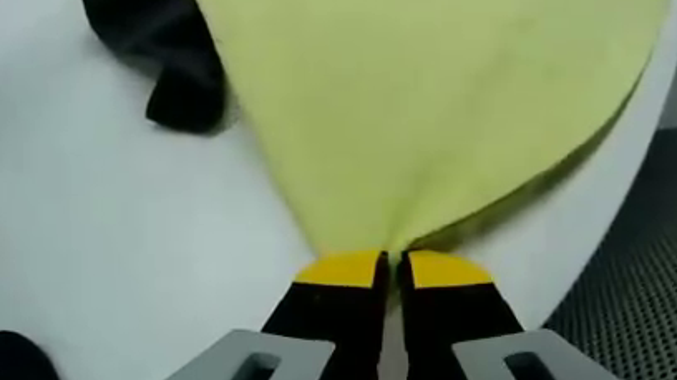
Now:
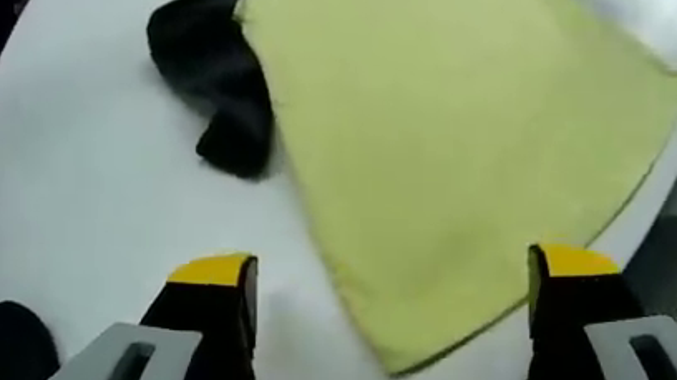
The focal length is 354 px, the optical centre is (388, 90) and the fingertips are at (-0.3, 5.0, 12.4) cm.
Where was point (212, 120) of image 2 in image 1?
[159, 79]
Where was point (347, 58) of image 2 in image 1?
out of view
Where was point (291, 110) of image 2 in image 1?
[232, 45]
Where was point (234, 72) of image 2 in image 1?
[173, 21]
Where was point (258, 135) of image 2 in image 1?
[207, 84]
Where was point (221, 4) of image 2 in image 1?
out of view
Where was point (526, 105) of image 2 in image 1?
[496, 16]
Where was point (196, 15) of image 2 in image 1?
out of view
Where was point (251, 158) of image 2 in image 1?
[204, 112]
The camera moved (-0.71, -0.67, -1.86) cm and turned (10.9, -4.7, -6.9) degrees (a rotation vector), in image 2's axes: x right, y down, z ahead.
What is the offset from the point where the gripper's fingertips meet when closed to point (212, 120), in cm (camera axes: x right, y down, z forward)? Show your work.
Same point in image 1: (159, 79)
Lens distortion: too large to triangulate
Depth: about 17.7 cm
Right of the camera: about -9.7 cm
Down from the camera: about 1.6 cm
From the fingertips = (right, down, depth) - fingertips = (-9.7, 1.6, 17.7) - (-0.3, 5.0, 12.4) = (-9.4, -3.4, 5.3) cm
Between the fingers? no
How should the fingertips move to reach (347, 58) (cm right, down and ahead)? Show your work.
Same point in image 1: out of view, so can't triangulate
Depth: about 24.4 cm
Right of the camera = (x - centre x) * depth / focal length = (347 - 388) * 24.4 / 354 = -2.8 cm
Down from the camera = (y - centre y) * depth / focal length = (58 - 90) * 24.4 / 354 = -2.2 cm
From the fingertips = (right, down, depth) - fingertips = (-2.8, -2.2, 24.4) - (-0.3, 5.0, 12.4) = (-2.5, -7.2, 12.0) cm
Between the fingers? no
